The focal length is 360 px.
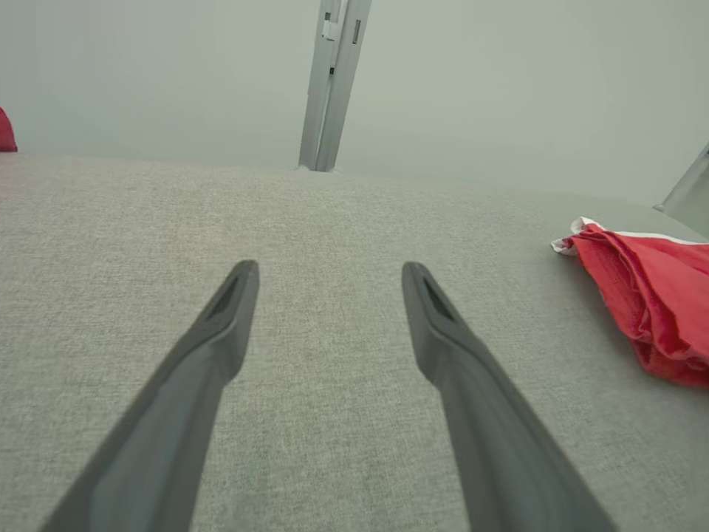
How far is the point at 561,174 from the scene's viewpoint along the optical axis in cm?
89.9

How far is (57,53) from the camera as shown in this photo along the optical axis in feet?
1.57

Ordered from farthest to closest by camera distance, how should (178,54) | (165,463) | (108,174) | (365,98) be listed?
1. (365,98)
2. (178,54)
3. (108,174)
4. (165,463)

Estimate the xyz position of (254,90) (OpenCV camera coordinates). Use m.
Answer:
(-0.170, -0.301, 0.595)

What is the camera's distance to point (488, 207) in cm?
41.7

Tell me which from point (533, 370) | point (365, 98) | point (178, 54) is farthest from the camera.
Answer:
point (365, 98)

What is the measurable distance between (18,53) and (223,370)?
2.284ft

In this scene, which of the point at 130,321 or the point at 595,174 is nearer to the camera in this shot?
the point at 130,321

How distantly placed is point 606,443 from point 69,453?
26.2 centimetres

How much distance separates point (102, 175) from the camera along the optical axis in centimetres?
29.7

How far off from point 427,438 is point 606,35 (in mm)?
867

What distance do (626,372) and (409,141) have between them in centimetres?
58.7

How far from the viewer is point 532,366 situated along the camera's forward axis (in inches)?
9.20

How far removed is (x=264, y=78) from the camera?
23.12 inches

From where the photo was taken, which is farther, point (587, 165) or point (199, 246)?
point (587, 165)

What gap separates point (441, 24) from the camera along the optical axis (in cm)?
61.1

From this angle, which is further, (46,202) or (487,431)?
(46,202)

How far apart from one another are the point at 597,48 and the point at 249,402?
90.0 centimetres

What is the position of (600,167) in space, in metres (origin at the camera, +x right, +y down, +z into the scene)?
(0.599, -0.241, 0.917)

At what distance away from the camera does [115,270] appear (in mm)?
210

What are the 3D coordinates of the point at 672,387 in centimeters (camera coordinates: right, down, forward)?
(21.1, 8.1, 25.4)

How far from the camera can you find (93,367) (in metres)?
0.16

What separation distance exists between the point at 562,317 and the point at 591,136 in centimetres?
76.3
